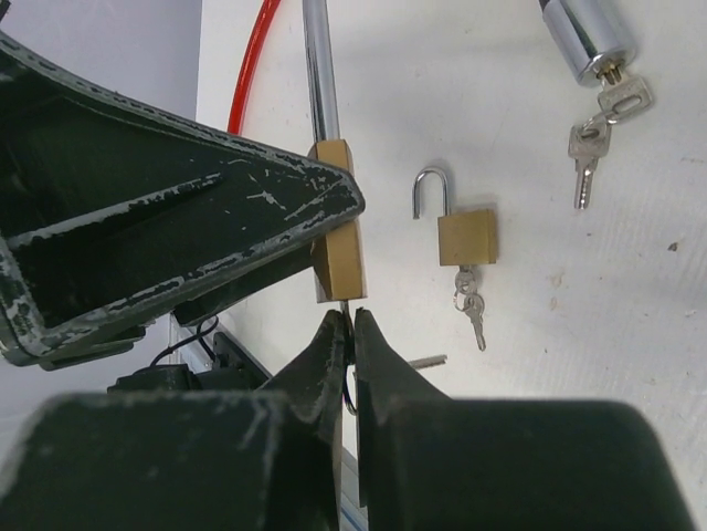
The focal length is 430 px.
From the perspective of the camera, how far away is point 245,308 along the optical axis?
0.516 meters

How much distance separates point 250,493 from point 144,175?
0.325ft

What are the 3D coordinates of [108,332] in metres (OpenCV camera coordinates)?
(-0.058, 0.015, 0.100)

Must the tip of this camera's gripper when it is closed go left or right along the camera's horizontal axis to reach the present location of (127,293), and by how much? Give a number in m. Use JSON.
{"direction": "left", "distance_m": 0.054}

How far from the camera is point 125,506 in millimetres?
29

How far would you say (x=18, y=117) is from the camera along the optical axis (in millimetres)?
104

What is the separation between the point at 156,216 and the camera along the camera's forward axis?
107mm

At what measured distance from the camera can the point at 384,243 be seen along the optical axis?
1.056ft

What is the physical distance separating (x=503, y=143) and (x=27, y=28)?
1.982 feet

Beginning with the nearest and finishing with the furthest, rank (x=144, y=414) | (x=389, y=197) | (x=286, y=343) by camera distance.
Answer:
(x=144, y=414) → (x=389, y=197) → (x=286, y=343)

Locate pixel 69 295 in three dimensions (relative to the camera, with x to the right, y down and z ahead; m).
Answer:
(-0.067, 0.006, 0.100)

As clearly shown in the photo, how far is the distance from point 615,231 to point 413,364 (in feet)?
0.519

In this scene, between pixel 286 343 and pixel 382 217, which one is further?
pixel 286 343

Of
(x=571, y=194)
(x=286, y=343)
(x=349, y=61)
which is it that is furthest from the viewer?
(x=286, y=343)

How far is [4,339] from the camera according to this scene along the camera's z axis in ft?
0.286

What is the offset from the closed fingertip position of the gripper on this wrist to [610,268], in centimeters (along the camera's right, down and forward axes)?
(12.3, -1.8, 5.4)

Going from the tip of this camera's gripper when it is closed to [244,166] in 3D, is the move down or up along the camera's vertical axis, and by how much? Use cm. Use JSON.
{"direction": "up", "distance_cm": 4.4}

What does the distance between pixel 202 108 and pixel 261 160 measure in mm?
537

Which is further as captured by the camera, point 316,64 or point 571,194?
point 571,194

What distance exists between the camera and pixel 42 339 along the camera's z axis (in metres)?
0.089

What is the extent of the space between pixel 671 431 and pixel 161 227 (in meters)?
0.220

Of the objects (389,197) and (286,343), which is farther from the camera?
(286,343)

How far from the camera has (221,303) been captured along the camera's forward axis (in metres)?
0.171

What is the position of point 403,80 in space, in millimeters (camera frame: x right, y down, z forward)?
(34, -131, 298)

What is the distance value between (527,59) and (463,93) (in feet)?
0.139

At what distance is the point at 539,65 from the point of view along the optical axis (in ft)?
0.733

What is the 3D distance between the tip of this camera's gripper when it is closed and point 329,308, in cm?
23.5
